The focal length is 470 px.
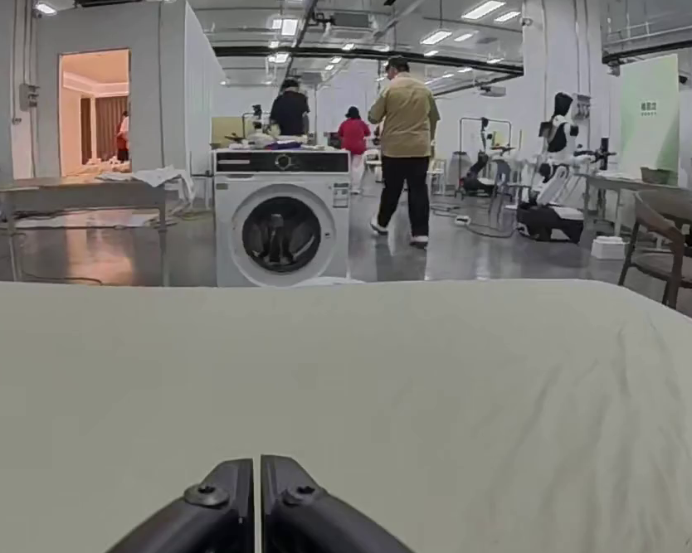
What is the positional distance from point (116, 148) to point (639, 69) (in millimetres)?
7323

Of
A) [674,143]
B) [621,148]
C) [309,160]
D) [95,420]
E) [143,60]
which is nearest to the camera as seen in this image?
[95,420]

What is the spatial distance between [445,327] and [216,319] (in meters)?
0.390

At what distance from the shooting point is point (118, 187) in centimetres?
173.6

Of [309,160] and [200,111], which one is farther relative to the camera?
[200,111]

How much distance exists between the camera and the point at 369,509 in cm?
37.6

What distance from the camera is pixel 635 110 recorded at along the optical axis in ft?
15.655

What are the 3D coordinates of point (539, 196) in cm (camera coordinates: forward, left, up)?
(476.1, -208.2, 81.7)

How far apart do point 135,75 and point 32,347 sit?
261.31 inches

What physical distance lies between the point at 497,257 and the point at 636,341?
3378 mm

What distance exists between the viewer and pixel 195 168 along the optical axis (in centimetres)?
684.6

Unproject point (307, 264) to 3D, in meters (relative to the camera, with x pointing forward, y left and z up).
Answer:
(2.134, 0.174, 0.056)

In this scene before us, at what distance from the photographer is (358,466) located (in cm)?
43.2

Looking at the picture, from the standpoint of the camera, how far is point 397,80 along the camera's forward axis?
432.2 cm

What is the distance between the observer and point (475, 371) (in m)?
0.638

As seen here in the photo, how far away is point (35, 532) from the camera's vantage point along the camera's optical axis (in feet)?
0.933

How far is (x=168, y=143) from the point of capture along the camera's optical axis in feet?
20.655

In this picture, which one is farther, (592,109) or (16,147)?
(592,109)

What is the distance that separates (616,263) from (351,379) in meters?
4.147

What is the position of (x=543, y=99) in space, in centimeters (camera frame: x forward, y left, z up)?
(649.4, -307.1, 259.4)

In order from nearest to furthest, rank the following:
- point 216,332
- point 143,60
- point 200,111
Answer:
point 216,332, point 143,60, point 200,111

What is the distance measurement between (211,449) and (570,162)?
5017 millimetres
